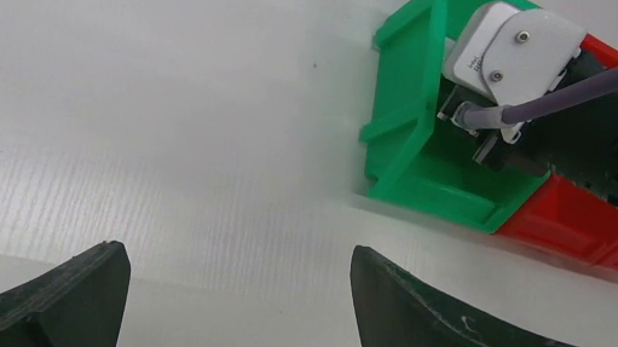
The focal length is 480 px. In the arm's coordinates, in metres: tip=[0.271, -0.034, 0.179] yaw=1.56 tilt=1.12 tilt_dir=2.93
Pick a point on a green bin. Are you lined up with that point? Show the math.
Green bin: at (406, 163)
Where the gripper would land, going straight down: (148, 270)
Gap right in the image: about 0.162 m
Gap up in the image: about 0.074 m
Image right, in the arm's axes = (cos(yaw), sin(yaw)) = (cos(1.56), sin(1.56)) = (0.011, 1.000)
Image up, in the arm's axes = (-sin(yaw), cos(yaw)) = (-1.000, 0.011)
Move = gap right * image right + gap up * image up = 0.162 * (0.011, 1.000) + 0.074 * (-1.000, 0.011) = (-0.072, 0.163) m
Goal = tip + move = (0.271, -0.034) + (-0.072, 0.163) = (0.199, 0.129) m
Distance to move = sqrt((-0.072)^2 + 0.163^2) = 0.178 m
Lined up (within 0.02 m)? 0.178 >= 0.02, so no
